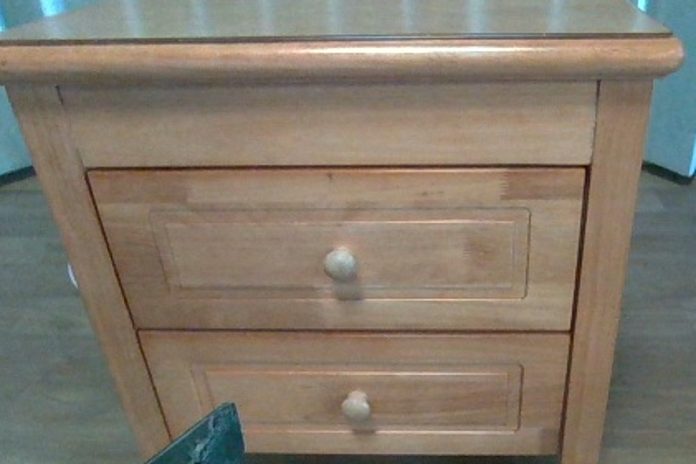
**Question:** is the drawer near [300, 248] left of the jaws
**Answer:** yep

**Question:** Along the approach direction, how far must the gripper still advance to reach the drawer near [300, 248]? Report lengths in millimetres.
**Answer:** That'd be 372 mm.

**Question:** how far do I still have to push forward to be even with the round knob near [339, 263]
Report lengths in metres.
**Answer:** Looks like 0.359 m.

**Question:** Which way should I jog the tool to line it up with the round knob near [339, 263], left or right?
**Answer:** Left.

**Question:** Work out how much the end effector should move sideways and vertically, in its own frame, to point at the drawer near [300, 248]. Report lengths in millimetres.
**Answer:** Move 122 mm left and 169 mm down.

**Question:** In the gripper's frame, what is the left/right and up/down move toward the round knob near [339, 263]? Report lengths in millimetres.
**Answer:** Shift 90 mm left and 175 mm down.

